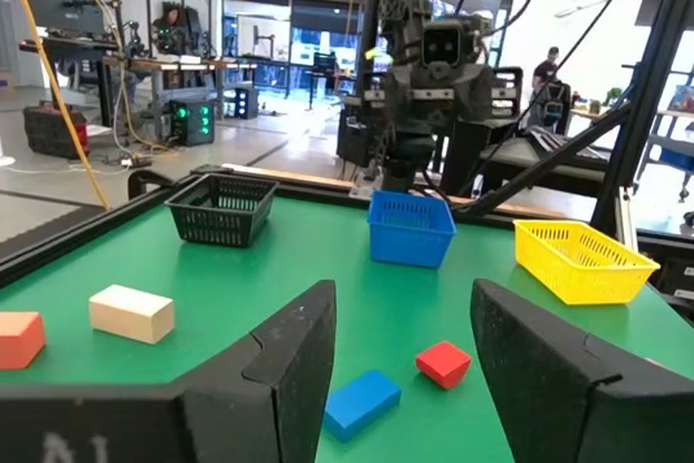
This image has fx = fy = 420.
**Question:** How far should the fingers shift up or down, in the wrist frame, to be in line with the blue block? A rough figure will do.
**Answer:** 6 inches down.

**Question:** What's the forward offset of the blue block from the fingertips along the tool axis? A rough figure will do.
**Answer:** 6 inches.

